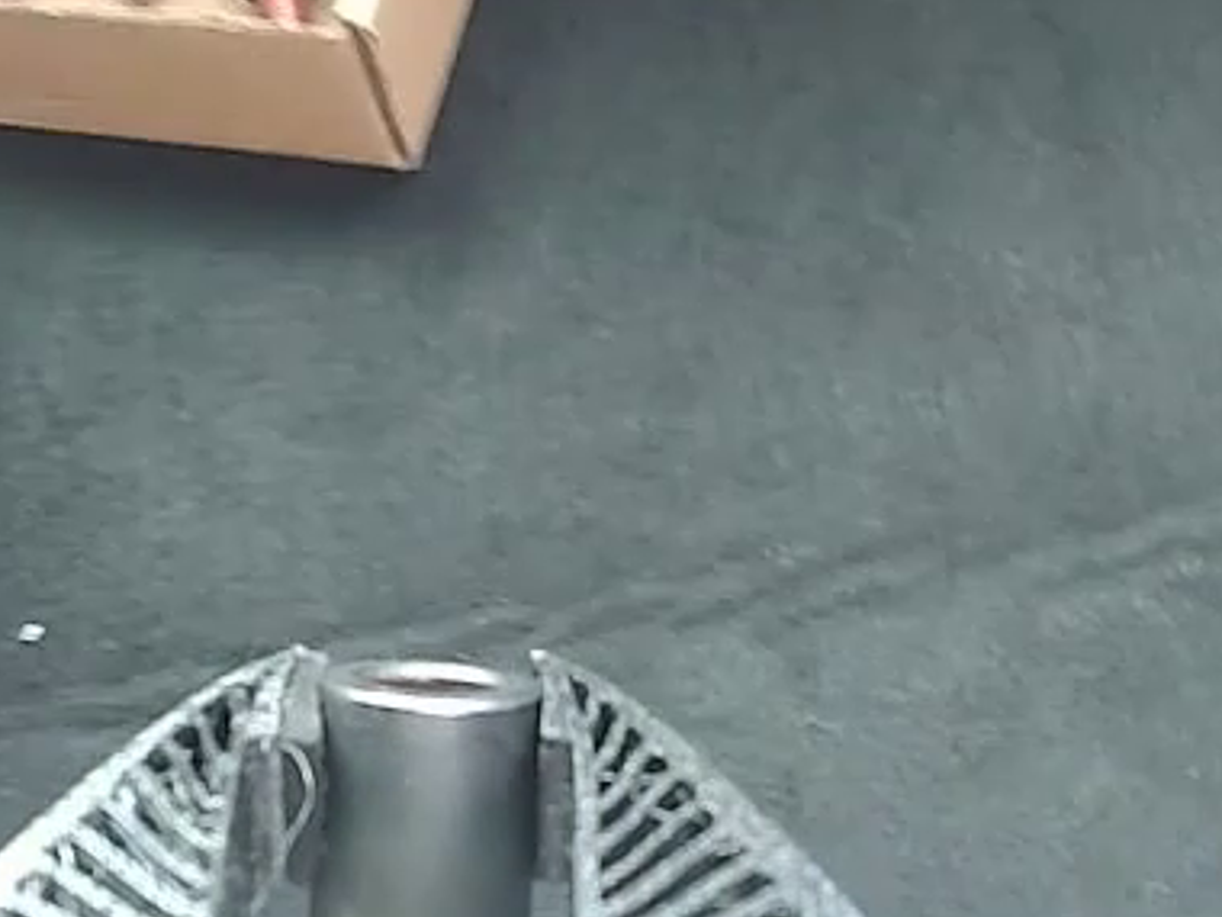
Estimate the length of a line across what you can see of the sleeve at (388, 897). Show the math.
True size ≈ 1.8 cm
Opposite edges: (312, 892), (527, 908)
Apparent size = √((527 − 312)² + (908 − 892)²) = 216 px
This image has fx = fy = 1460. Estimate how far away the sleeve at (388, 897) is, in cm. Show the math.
Depth = focal length × true size ÷ apparent size = 1460 × 1.8 ÷ 216 = 12.2 cm
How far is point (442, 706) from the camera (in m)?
0.12
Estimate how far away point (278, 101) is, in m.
0.27
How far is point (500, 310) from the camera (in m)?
0.27
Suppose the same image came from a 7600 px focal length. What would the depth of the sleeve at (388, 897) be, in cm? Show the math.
Depth = focal length × true size ÷ apparent size = 7600 × 1.8 ÷ 216 = 63.3 cm
